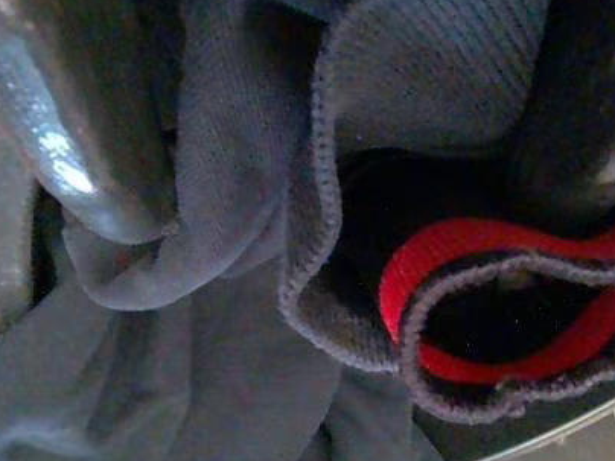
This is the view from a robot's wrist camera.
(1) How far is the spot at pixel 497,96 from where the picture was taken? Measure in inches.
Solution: 3.1 inches
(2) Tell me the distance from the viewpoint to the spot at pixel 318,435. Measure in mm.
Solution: 238 millimetres
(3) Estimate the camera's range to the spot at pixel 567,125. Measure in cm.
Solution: 7.3 centimetres
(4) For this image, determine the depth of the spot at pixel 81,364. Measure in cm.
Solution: 16.0 centimetres
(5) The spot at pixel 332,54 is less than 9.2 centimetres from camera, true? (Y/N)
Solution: Y
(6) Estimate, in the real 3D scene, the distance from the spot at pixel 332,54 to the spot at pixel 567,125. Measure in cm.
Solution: 2.9 centimetres
